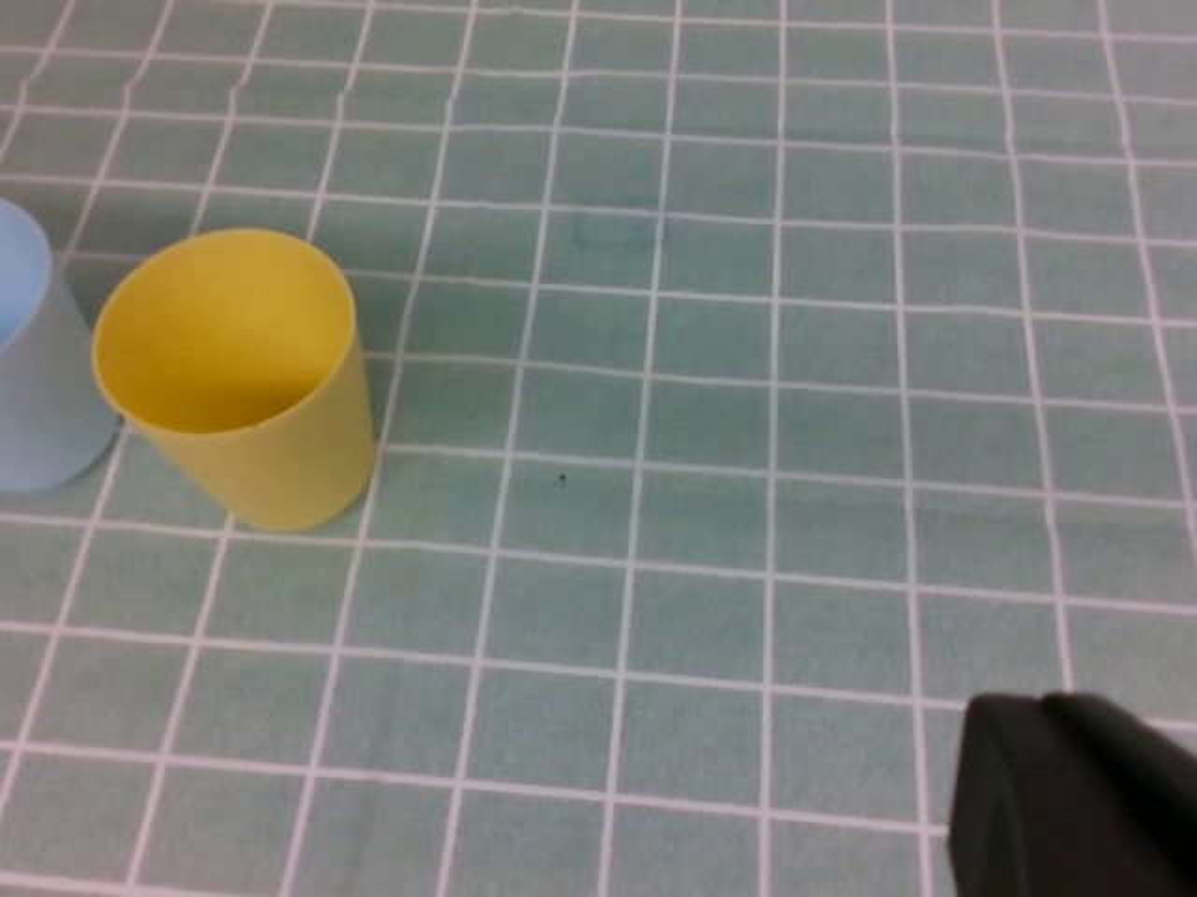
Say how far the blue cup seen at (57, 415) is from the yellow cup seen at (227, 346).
6.0 cm
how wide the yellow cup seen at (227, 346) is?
10.0 cm
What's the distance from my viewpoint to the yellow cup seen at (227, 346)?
39.3 cm
